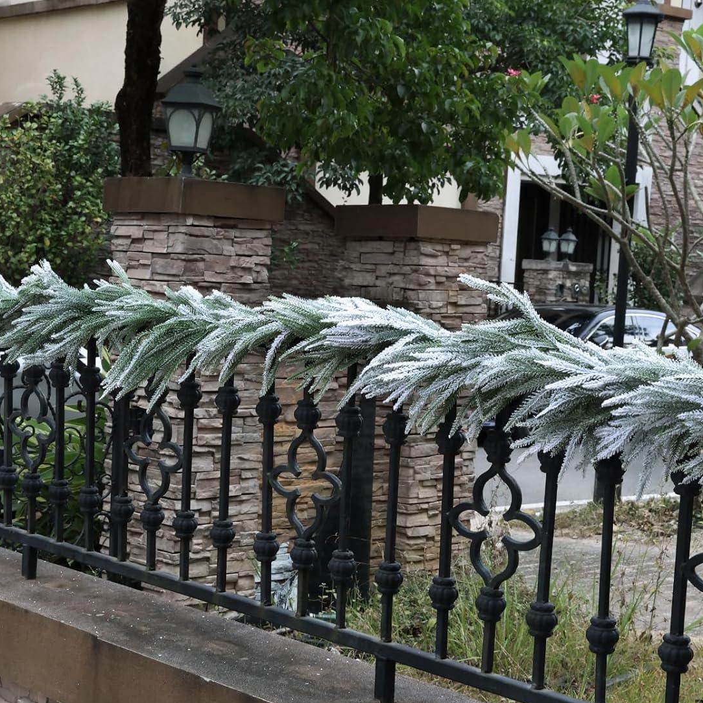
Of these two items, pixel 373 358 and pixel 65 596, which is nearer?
pixel 373 358

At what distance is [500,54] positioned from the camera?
58.1 ft

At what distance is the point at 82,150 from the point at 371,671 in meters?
15.7

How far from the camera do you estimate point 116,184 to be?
23.9 ft

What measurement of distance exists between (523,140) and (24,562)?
728 cm

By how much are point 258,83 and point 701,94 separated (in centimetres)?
699

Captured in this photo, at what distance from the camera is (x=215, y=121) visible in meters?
16.2

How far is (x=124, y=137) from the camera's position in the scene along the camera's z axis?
32.0 ft

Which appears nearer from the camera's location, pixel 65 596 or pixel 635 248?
pixel 65 596

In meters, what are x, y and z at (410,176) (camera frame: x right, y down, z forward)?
(0.53, -1.58, 11.89)

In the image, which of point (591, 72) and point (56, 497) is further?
point (591, 72)

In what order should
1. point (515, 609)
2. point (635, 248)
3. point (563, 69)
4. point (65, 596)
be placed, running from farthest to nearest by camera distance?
1. point (635, 248)
2. point (563, 69)
3. point (515, 609)
4. point (65, 596)

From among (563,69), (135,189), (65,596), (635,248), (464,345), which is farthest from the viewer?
(635,248)

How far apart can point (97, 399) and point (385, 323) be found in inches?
44.5

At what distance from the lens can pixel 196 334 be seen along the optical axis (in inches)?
140

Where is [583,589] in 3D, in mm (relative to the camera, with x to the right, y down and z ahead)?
(1300, 1334, 7309)

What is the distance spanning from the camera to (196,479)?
683 cm

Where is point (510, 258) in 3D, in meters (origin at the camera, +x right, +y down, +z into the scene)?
(3.21, -1.88, 26.60)

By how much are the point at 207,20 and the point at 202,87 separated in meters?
7.77

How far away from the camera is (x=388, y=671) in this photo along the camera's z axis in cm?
300

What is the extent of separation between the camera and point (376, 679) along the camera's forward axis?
3.03 m

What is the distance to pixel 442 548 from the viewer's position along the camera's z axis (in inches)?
121

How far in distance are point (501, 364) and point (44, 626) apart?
1.63 m
